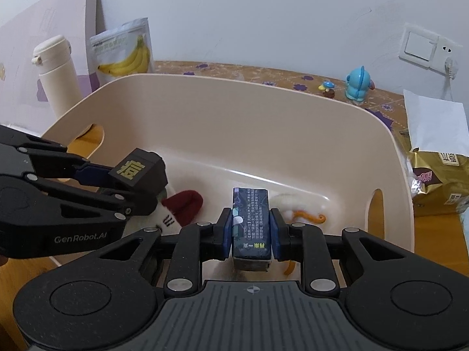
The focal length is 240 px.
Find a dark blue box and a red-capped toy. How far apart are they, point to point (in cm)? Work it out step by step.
Dark blue box: at (251, 222), depth ≈ 12.3 cm
Red-capped toy: at (185, 204), depth ≈ 23.4 cm
Offset across the image ≈ 6.8 cm
Depth offset = 23.4 − 12.3 = 11.1 cm
Distance = √(offset across the image² + depth offset²) = √(6.8² + 11.1²) = 13.0 cm
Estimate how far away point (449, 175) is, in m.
0.214
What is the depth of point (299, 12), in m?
0.445
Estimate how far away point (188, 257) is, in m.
0.071
